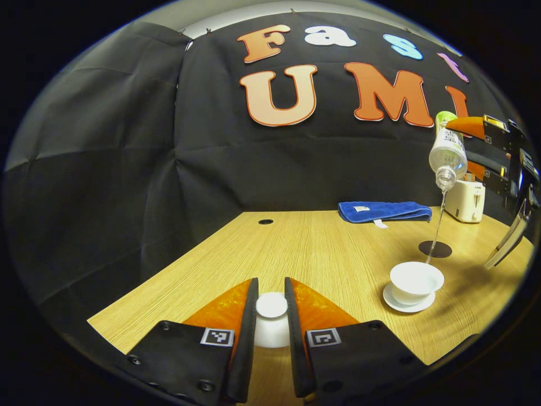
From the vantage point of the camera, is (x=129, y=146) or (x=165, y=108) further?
(x=165, y=108)

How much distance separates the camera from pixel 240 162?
0.724 m

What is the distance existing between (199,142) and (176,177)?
19.1 centimetres

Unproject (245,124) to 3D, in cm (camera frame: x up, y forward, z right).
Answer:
(36.1, 66.8, -9.9)

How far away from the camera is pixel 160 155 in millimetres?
581

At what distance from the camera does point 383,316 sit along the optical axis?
0.565ft

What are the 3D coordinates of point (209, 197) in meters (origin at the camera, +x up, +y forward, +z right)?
(0.028, 0.764, -0.267)

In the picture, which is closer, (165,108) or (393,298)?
(393,298)

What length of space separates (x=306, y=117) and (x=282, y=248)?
0.543m

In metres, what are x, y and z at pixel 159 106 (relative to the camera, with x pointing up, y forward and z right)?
(0.442, 0.520, -0.438)

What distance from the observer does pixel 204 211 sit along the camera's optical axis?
77.7cm

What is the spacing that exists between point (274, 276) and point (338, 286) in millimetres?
126

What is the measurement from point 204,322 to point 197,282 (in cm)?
26.9

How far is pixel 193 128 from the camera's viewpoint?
65.3 centimetres

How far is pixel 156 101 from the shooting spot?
500 mm

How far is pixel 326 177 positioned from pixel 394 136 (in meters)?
0.350

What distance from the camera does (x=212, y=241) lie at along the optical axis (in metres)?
0.515

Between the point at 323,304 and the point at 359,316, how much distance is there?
0.555 ft

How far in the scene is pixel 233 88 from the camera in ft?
2.029

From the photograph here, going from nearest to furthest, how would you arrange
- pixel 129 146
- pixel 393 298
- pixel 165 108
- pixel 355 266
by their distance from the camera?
pixel 393 298, pixel 355 266, pixel 129 146, pixel 165 108

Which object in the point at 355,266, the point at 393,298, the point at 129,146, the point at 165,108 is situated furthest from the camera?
the point at 165,108

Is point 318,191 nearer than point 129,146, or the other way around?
point 129,146

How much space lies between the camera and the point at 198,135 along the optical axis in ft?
2.187
